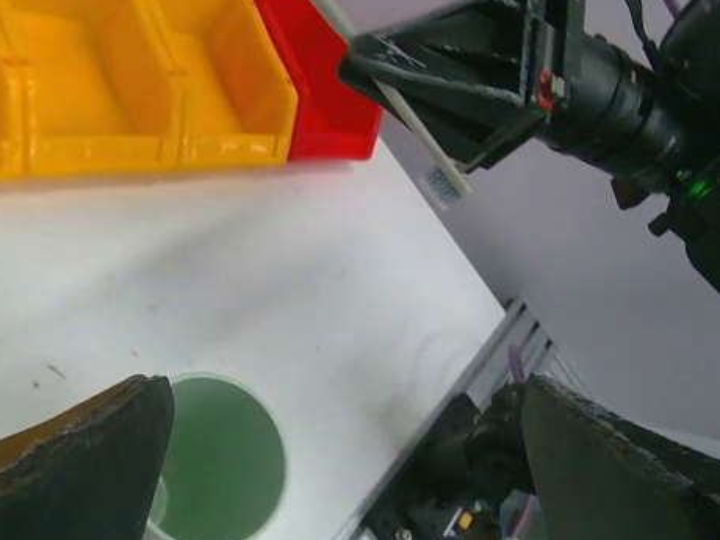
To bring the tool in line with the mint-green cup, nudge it left.
